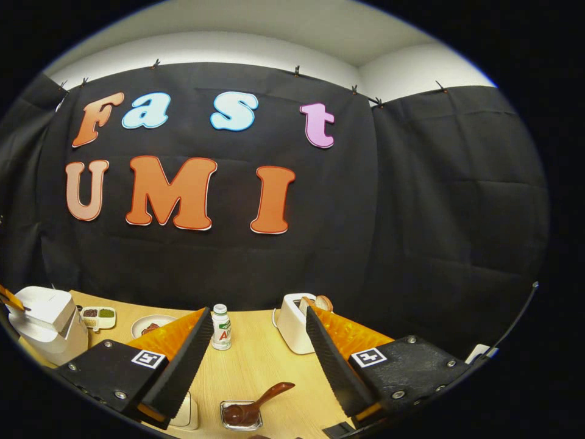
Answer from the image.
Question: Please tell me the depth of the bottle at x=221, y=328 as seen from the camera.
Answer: 421 mm

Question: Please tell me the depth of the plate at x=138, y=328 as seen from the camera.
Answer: 391 mm

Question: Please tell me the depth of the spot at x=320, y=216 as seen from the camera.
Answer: 863 mm

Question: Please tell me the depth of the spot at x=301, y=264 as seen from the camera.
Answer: 854 mm

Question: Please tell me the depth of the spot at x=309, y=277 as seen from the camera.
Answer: 876 mm

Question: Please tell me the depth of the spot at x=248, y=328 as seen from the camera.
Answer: 576 mm

